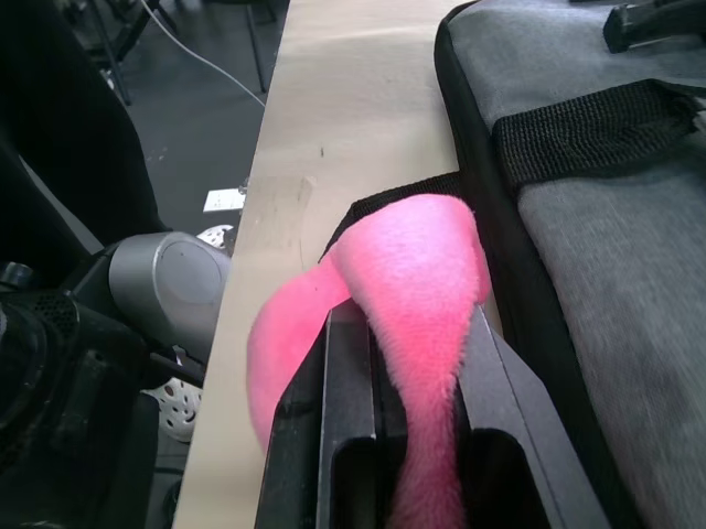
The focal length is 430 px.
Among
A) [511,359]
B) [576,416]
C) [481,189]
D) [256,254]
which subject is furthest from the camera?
[256,254]

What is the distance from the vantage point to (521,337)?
0.368 ft

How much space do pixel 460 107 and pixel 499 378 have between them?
5.34 inches

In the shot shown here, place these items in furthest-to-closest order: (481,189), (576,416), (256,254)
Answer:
(256,254), (481,189), (576,416)

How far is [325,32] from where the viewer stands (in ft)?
0.948

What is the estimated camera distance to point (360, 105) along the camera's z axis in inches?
9.31

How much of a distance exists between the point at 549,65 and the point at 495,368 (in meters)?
0.145

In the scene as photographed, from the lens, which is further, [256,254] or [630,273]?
[256,254]

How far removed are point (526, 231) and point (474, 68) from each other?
0.290 ft

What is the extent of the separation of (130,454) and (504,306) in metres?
0.250

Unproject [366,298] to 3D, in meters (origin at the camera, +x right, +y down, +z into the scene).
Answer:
(0.002, 0.007, 0.073)

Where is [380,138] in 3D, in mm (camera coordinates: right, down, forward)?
(12, -60, 218)

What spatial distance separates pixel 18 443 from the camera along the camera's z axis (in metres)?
0.197

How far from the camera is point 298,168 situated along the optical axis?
214 mm

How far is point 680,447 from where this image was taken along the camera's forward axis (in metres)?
0.079

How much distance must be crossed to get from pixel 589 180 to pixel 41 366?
0.252 metres

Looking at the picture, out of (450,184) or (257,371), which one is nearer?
(257,371)

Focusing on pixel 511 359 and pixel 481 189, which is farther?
pixel 481 189

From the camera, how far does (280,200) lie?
0.203 metres

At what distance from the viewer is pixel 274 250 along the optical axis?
18.6 centimetres

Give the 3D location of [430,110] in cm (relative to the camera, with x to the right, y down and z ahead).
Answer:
(3.9, -7.6, 22.5)

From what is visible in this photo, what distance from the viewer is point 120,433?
253 mm

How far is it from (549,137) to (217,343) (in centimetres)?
13.6
